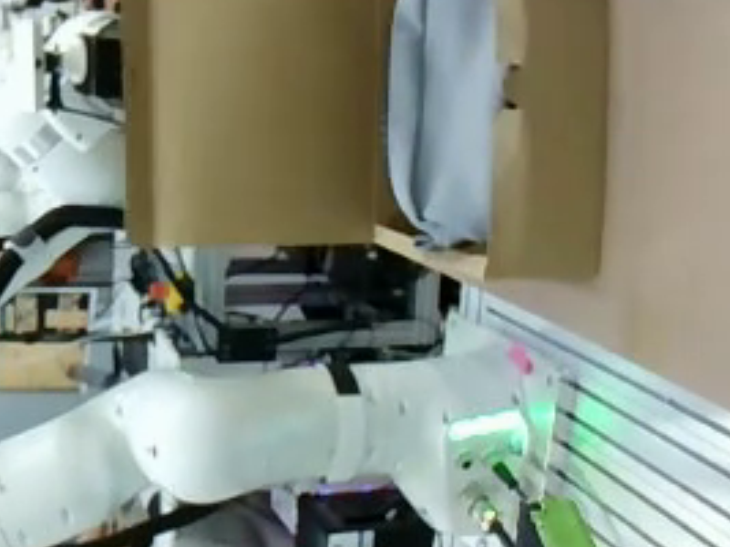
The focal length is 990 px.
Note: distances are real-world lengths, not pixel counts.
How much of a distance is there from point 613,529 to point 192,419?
39.0 cm

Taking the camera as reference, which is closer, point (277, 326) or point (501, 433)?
point (501, 433)

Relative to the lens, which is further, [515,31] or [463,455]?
[463,455]

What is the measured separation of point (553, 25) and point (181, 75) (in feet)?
0.96

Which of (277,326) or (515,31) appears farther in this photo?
(277,326)

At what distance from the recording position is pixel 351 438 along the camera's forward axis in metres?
0.94

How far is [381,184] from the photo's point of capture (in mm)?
799

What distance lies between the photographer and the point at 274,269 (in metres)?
2.95

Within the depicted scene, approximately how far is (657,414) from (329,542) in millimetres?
1698

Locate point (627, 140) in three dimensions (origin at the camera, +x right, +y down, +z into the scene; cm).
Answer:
(16.7, -8.2, 61.2)

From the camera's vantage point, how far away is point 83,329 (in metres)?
3.01

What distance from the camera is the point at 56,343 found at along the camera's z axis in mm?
3139

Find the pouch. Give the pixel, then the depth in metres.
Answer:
(433,91), 0.666 metres

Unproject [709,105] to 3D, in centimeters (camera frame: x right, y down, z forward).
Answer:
(19.6, -9.3, 53.7)

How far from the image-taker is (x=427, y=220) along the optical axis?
2.167 feet

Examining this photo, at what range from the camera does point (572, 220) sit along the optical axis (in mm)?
633

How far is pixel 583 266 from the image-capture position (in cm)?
64.3

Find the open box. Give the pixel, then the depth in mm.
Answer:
(548, 91), 611 mm

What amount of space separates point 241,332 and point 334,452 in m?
1.64
